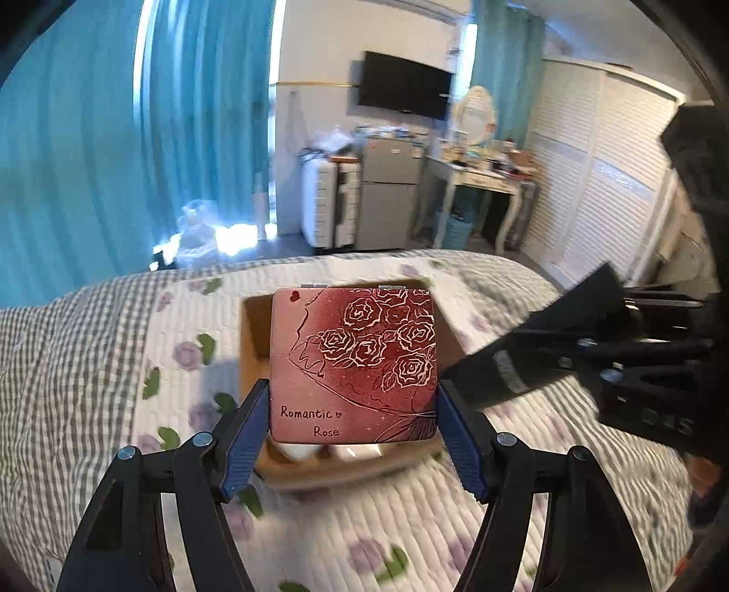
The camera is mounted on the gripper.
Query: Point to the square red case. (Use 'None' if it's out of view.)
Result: (353, 359)
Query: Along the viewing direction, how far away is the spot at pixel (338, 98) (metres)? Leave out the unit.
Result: 1.50
